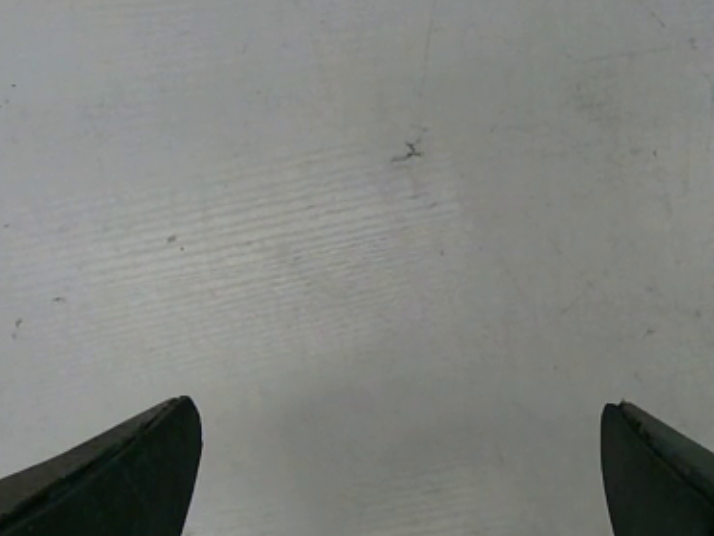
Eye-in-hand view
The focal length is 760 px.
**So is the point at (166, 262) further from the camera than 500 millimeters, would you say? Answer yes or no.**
no

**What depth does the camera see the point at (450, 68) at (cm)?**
33.1 centimeters

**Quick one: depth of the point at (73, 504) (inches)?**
3.9 inches

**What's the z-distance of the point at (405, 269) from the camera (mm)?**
326 millimeters

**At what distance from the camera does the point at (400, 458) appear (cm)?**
32.1 centimeters

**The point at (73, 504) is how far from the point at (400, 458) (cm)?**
23.5 centimeters

